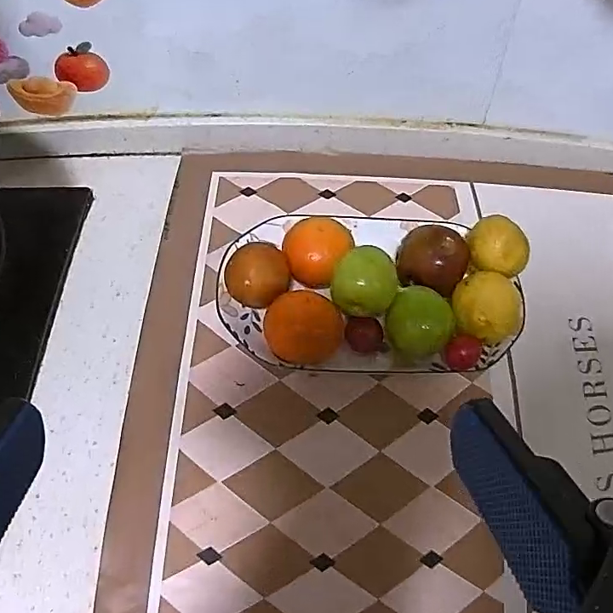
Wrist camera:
Carrying the brownish-orange fruit near (x=256, y=272) to the dark red-brown apple means a horizontal move to the right in the frame.
Moving the oval patterned dish near (x=241, y=313) over to the dark red-brown apple requires a horizontal shift in the frame to the right.
